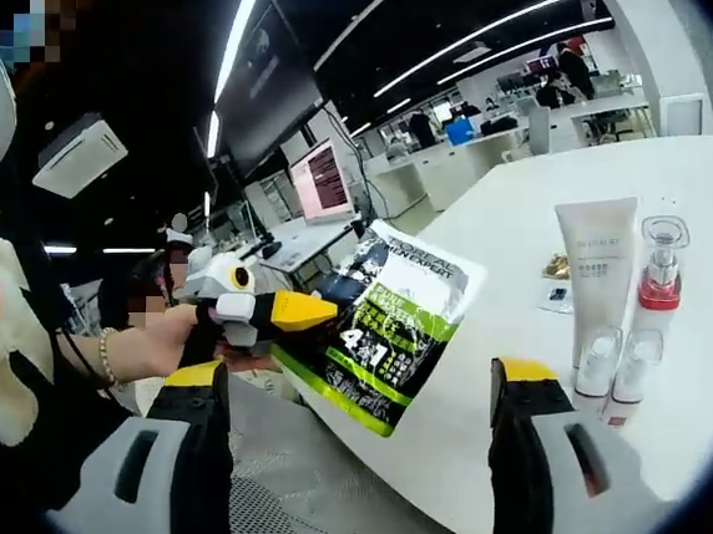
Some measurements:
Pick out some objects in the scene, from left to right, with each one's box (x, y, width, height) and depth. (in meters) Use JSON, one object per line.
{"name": "large black screen", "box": [216, 2, 106, 177], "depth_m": 0.605}
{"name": "computer monitor", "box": [290, 139, 64, 85], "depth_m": 0.825}
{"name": "blue box", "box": [446, 118, 29, 28], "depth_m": 2.553}
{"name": "computer monitor", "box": [497, 72, 27, 21], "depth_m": 4.060}
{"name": "computer monitor", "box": [526, 55, 31, 20], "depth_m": 2.983}
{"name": "small gold packet", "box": [543, 254, 27, 25], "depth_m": 0.332}

